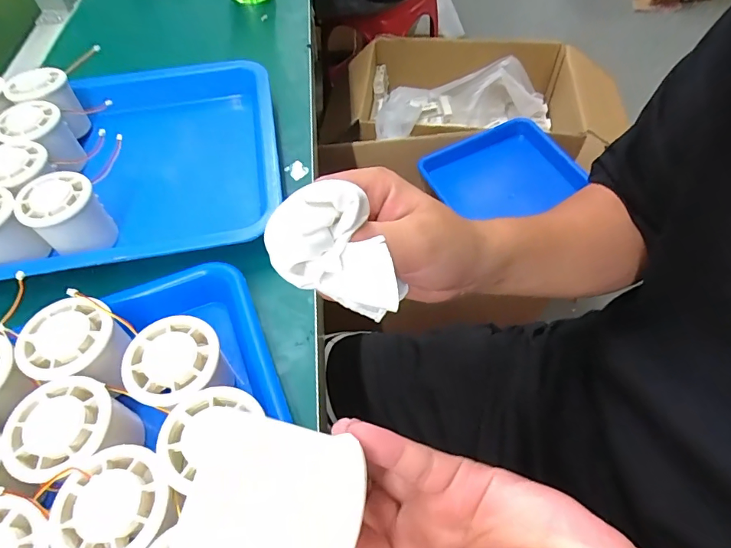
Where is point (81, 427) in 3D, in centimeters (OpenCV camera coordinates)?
(-15.9, 8.6, 23.9)

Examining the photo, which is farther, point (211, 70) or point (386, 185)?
point (211, 70)

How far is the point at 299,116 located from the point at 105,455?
380 millimetres

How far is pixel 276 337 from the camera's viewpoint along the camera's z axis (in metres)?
0.33

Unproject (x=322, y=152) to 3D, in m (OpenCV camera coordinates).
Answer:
(-0.087, -0.247, 0.874)

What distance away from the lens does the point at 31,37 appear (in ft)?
2.05

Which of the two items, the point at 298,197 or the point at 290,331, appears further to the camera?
the point at 290,331

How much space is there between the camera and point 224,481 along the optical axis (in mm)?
217

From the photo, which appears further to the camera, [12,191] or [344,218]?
[12,191]

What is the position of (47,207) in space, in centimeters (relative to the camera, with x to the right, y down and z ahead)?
(-24.9, -5.2, 33.2)

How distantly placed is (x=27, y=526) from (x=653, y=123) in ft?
1.49

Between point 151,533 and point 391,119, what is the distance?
889mm

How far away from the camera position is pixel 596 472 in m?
0.33

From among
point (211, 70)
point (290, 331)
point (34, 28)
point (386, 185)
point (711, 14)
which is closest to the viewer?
point (386, 185)

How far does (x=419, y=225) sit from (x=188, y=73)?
38.5 centimetres

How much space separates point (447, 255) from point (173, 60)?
74.0 centimetres

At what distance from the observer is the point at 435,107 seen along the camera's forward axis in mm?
1210

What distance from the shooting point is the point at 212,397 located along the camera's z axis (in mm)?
248

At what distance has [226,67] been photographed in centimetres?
47.2

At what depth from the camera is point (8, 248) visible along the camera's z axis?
0.34m

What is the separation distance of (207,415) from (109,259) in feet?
0.57

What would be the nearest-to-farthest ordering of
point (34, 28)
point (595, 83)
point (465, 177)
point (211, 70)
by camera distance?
point (211, 70), point (34, 28), point (465, 177), point (595, 83)

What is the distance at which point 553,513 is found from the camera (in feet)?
0.59
